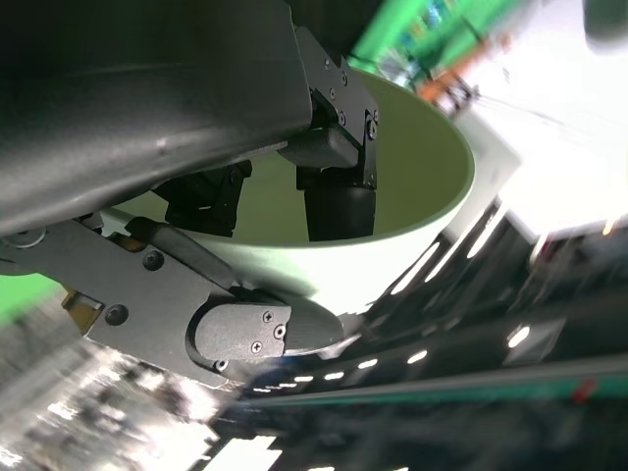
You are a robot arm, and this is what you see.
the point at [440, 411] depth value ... 4.95 meters.
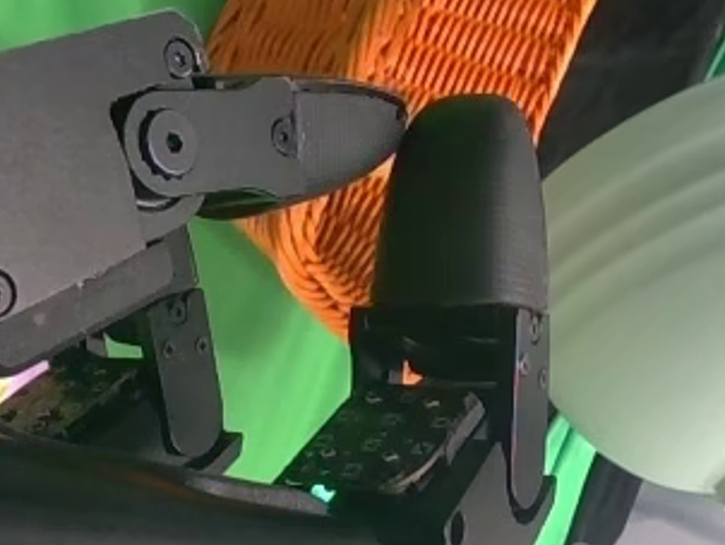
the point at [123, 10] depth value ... 0.32 meters.
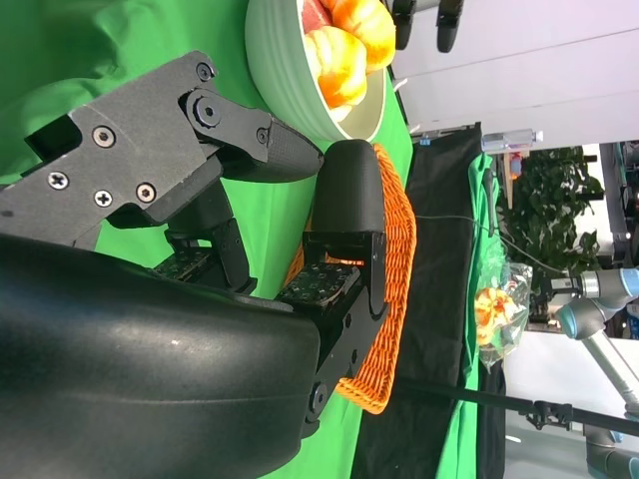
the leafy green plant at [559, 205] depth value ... 4.02 meters.
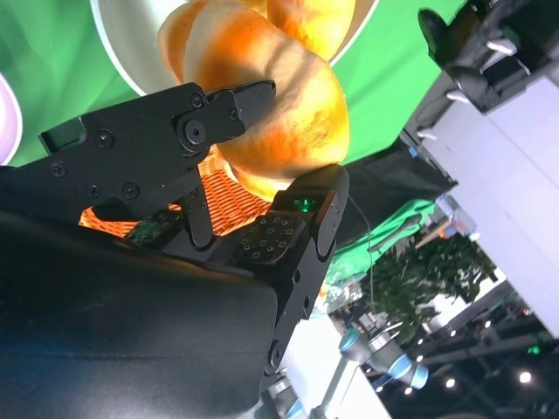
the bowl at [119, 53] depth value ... 0.19 meters.
